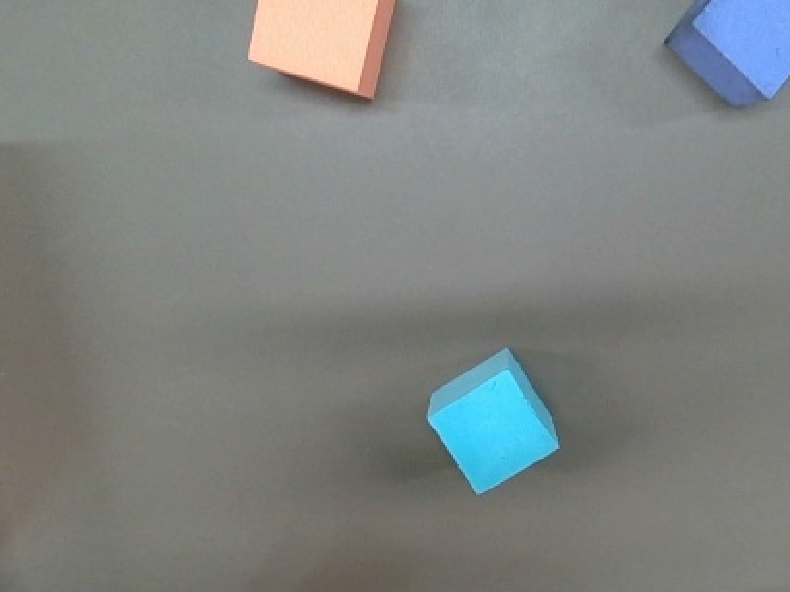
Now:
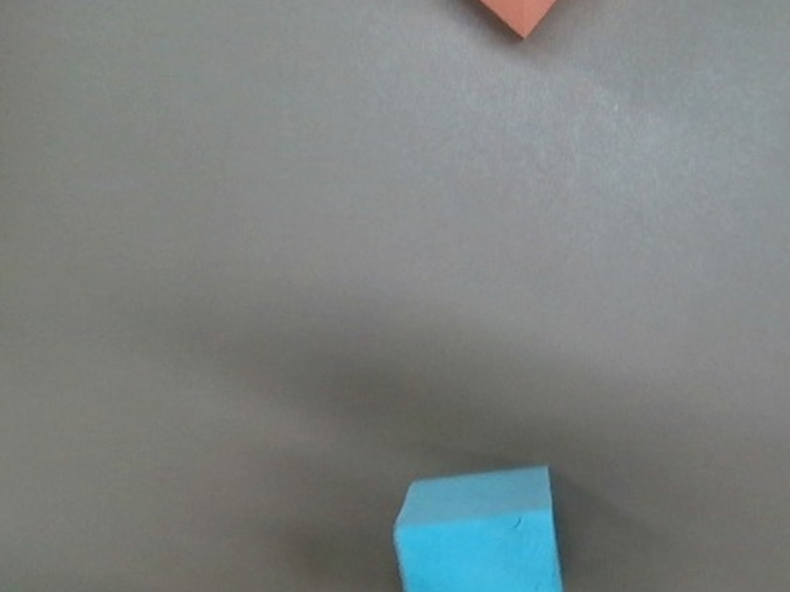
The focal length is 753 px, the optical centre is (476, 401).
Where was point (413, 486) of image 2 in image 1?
[433, 393]
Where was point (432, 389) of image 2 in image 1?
[418, 331]
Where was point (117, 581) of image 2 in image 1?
[286, 532]
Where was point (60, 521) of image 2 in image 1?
[237, 510]
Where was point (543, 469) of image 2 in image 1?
[505, 350]
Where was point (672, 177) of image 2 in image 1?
[499, 138]
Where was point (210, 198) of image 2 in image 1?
[235, 278]
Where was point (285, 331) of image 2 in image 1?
[315, 337]
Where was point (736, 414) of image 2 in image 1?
[607, 263]
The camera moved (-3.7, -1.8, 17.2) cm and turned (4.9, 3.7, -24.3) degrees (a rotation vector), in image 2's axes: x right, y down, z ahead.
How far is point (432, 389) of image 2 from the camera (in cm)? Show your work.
Same point in image 1: (418, 331)
Lens distortion: small
Without the rotation = (418, 331) rotated by (-4.9, -3.7, 24.3) degrees = (391, 366)
Shift in x = 391 - 432 = -41 px
Pixels from centre = 391 - 476 = -85 px
Depth = (focal length · move right - pixels from centre · move ahead) / shift = (753 · (-3.7) - (-85) · 17.2) / (-41) = (-2786.1 - (-1462)) / (-41) = -1324.1 / (-41) = 32.3 cm
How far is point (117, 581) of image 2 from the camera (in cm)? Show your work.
Same point in image 1: (286, 532)
Lens distortion: small
Without the rotation = (286, 532) rotated by (-4.9, -3.7, 24.3) degrees = (179, 497)
Shift in y = 497 - 581 = -84 px
Pixels from centre = 497 - 401 = 96 px
Depth = (focal length · move down - pixels from centre · move ahead) / shift = (753 · (-1.8) - 96 · 17.2) / (-84) = (-1355.4 - 1651.2) / (-84) = -3006.6 / (-84) = 35.8 cm
